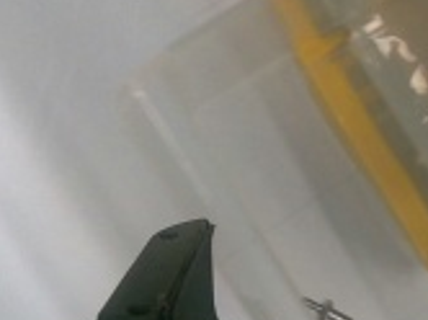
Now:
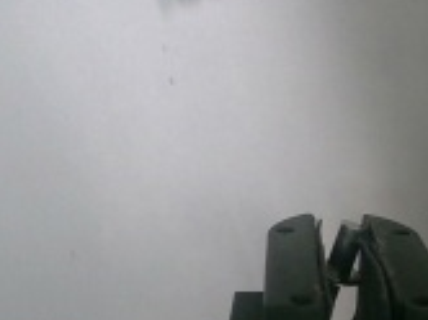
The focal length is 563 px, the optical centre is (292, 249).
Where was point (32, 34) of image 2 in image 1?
out of view
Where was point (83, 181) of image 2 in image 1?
out of view
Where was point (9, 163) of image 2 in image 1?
out of view
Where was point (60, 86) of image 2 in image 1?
out of view
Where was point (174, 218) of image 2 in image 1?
out of view
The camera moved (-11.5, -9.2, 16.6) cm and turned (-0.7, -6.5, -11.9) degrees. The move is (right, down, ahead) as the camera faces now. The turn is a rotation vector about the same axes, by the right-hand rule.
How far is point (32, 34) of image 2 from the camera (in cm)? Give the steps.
Same point in image 1: out of view, so can't triangulate
Depth by eye ≈ 13.3 cm
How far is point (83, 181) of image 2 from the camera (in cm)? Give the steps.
Same point in image 1: out of view, so can't triangulate
Depth by eye ≈ 13.7 cm
